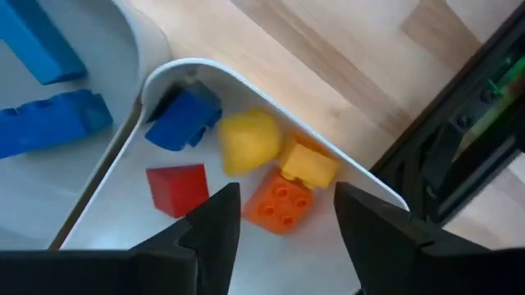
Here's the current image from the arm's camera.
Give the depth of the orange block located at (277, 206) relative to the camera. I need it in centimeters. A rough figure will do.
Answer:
19 cm
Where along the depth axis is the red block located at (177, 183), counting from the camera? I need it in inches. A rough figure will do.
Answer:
7 in
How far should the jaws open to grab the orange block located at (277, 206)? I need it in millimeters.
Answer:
38 mm
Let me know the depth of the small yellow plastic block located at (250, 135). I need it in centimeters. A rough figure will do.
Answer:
15 cm
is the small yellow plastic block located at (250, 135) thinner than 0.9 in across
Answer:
no
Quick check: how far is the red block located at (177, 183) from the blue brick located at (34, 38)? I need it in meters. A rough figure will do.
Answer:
0.11 m
